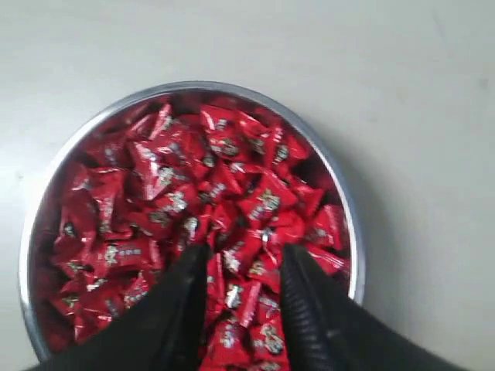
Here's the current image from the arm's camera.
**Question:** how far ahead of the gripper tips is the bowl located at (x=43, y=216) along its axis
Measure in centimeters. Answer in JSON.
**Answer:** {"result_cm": 14.8}

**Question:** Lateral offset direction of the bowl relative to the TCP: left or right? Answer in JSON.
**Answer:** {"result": "left"}

